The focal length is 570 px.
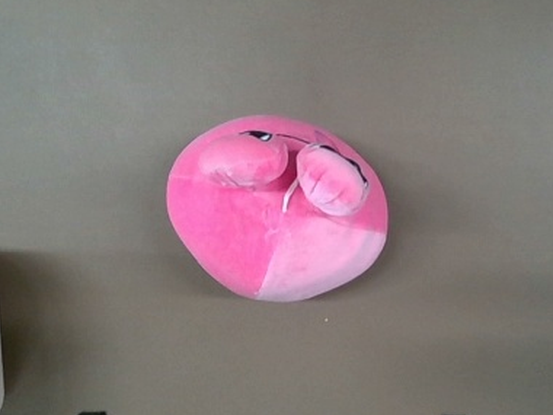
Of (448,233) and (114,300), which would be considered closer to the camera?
(448,233)

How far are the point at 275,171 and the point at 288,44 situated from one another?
20.9 centimetres

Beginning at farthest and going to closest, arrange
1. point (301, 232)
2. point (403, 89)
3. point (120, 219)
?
point (120, 219) > point (403, 89) > point (301, 232)

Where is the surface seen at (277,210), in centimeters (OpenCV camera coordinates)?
(0.1, 0.2, 40.8)

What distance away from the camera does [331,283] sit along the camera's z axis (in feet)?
1.51

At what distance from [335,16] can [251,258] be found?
25.4cm

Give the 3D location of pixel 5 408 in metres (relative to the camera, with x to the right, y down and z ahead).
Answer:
(-0.280, 0.208, 0.595)

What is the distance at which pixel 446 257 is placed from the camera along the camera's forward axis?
0.54 metres

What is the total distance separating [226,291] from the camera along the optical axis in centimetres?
56.3

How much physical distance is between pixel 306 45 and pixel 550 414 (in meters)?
0.44

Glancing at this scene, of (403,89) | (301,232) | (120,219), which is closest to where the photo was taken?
(301,232)

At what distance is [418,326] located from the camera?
546 millimetres

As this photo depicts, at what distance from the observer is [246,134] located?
37.7 centimetres

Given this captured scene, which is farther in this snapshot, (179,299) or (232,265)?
(179,299)

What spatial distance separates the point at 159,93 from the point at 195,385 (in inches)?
11.48

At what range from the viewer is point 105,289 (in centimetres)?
57.5

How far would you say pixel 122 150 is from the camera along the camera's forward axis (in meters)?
0.56

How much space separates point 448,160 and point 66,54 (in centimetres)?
38.2

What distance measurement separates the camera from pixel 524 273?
531mm

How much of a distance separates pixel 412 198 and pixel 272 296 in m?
0.18

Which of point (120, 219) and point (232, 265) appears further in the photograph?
point (120, 219)

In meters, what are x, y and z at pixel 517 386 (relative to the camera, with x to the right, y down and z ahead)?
(0.241, 0.179, 0.540)

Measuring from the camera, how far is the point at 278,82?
21.32 inches
